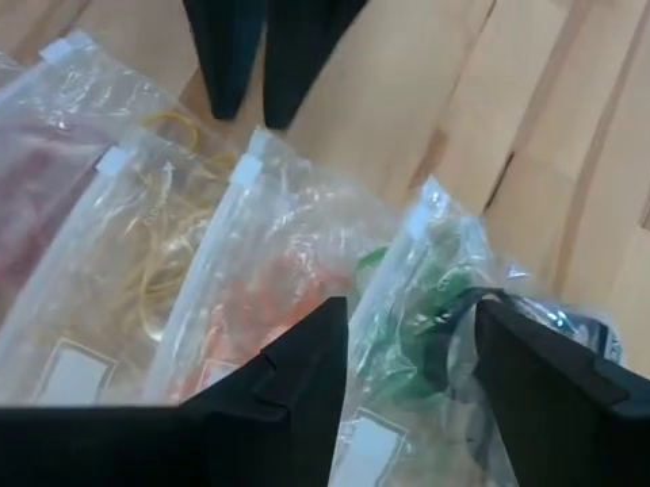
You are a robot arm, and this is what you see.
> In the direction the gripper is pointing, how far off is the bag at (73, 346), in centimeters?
6.5 centimeters more.
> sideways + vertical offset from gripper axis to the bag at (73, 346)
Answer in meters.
Shift 0.142 meters left and 0.050 meters down.
